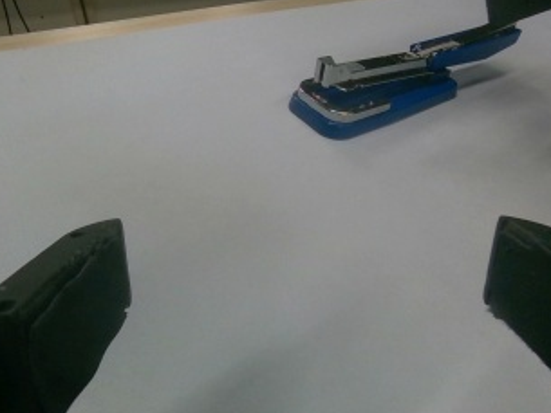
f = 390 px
| viewer distance to the stapler at (x=376, y=89) | 272 mm. |
| farther from viewpoint pixel (x=369, y=168) vs pixel (x=401, y=240) | Pixel (x=369, y=168). |
| extra depth of pixel (x=239, y=78) over pixel (x=239, y=390) | 170 mm. |
| pixel (x=221, y=334) camera depth | 152 mm. |
| measured depth of pixel (x=392, y=284) | 176 mm. |
